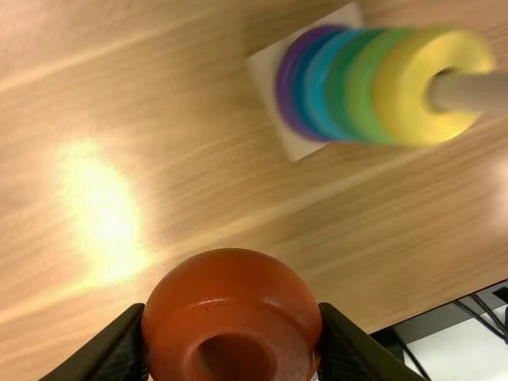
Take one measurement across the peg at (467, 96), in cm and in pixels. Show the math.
Physical size ≈ 1.4 cm
Endpoints: (467, 112), (469, 74)
Size in the image = sqrt((469 - 467)^2 + (112 - 74)^2) = 38 px
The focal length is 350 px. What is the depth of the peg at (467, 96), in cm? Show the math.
Depth = focal length * physical size / size in the image = 350 * 1.4 / 38 = 12.9 cm
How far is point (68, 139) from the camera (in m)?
0.251
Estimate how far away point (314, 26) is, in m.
0.237
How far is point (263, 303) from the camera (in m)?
0.069
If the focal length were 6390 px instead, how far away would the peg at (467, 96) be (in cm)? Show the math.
Depth = focal length * physical size / size in the image = 6390 * 1.4 / 38 = 235.4 cm
